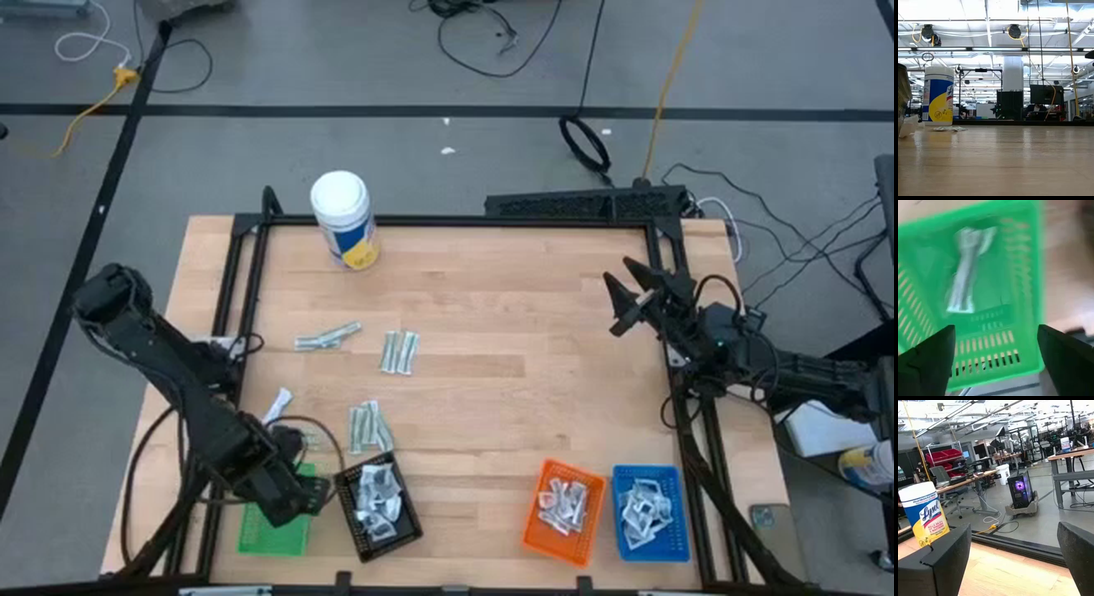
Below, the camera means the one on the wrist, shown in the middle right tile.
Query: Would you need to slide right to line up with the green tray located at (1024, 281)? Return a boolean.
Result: True
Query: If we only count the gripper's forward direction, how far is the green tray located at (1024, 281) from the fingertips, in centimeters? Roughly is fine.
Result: Approximately 3 cm.
